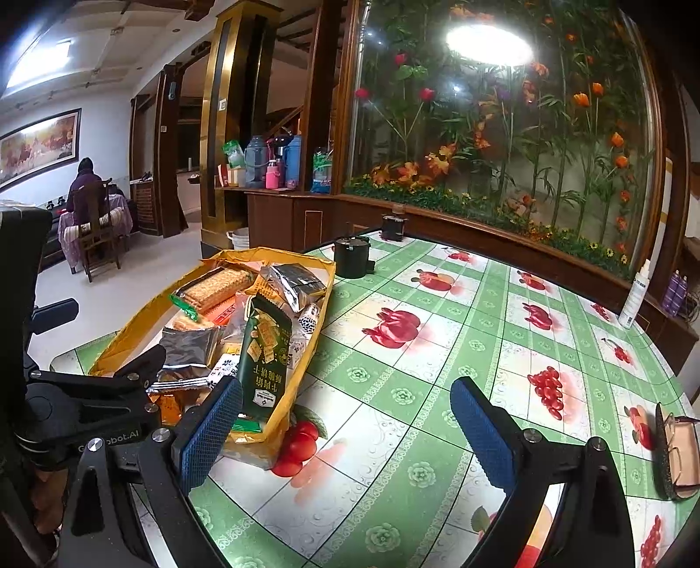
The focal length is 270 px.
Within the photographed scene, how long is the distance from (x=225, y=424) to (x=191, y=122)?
4.92 metres

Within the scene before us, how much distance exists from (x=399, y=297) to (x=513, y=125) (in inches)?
47.98

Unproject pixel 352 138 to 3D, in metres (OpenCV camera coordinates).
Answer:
(0.038, -0.945, 1.353)

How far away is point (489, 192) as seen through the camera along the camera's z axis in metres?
1.13

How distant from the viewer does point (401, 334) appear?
12.62 inches

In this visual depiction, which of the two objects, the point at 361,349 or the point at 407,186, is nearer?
the point at 361,349

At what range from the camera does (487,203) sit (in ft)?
3.81

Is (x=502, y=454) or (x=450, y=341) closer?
(x=502, y=454)

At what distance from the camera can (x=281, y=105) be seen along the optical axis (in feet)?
6.38

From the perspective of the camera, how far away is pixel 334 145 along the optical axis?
1364mm

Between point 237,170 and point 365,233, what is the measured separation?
1501 millimetres

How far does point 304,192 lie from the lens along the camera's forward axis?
151.6 centimetres

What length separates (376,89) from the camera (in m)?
1.15

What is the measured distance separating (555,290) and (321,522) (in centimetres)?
65.6

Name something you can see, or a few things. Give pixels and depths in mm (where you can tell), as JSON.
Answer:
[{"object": "spray bottle", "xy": [635, 294]}, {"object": "tray", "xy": [325, 277]}, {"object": "canister", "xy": [351, 256], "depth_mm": 431}]

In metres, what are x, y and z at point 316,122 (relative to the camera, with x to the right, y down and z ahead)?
(-0.185, -1.118, 1.401)

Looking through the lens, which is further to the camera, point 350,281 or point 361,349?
point 350,281

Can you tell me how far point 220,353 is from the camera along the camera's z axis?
8.28 inches
